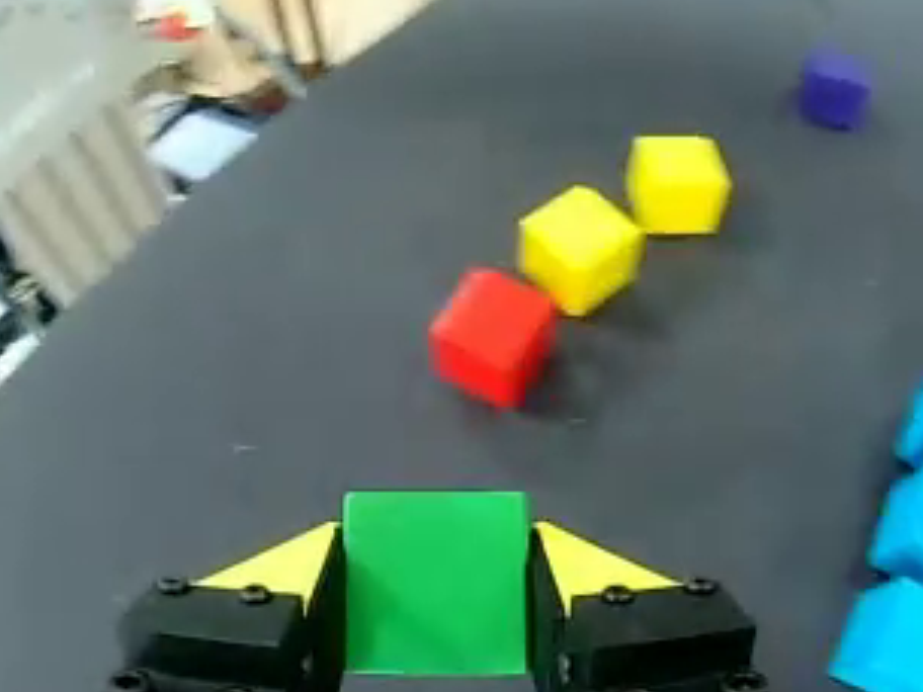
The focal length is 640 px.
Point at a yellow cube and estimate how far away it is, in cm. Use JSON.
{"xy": [578, 244], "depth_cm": 22.2}
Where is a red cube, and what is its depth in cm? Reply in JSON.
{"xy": [490, 338], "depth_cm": 20.3}
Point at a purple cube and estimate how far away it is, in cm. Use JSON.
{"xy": [836, 92], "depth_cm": 28.6}
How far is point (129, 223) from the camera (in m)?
0.581
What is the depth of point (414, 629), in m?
0.091
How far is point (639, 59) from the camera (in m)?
0.339
